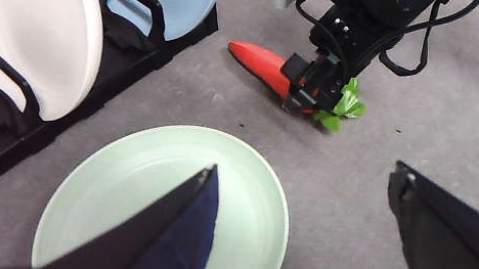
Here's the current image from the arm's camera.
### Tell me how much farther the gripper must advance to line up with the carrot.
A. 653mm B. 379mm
B

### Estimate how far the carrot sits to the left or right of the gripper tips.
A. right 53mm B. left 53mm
B

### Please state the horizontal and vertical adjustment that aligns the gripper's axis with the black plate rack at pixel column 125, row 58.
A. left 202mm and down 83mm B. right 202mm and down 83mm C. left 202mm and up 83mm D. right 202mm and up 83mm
A

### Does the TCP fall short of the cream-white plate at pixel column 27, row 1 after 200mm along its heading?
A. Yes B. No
A

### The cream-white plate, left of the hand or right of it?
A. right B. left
B

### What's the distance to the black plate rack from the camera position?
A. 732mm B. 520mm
B

